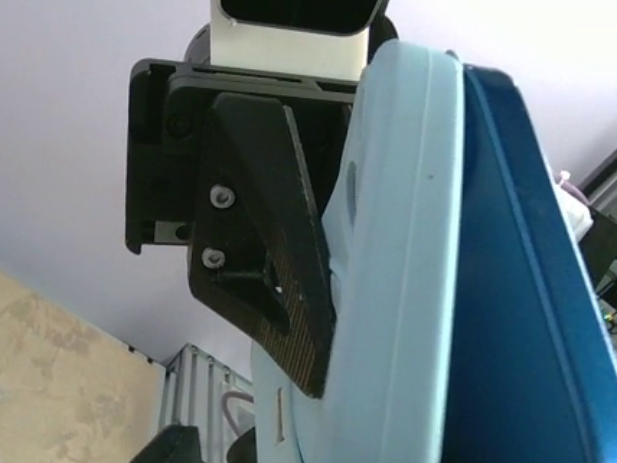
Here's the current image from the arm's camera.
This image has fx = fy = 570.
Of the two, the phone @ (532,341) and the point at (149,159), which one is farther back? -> The point at (149,159).
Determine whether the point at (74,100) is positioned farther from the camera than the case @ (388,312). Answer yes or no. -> Yes.
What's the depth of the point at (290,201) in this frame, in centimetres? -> Approx. 13.3cm.
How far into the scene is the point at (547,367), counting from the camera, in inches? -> Approx. 2.5in.
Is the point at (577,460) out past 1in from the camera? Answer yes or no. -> Yes.
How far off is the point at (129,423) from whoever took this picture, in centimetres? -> Approx. 58.6cm.
